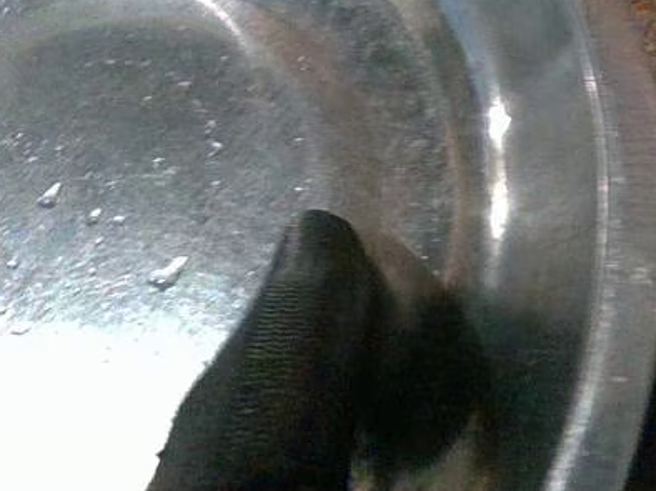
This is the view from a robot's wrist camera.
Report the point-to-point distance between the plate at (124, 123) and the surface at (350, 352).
roughly 0.081 m
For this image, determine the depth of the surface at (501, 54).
Close to 0.103 m.
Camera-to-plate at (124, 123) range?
I'd estimate 0.134 m.
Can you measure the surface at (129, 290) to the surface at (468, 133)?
My estimate is 0.063 m.
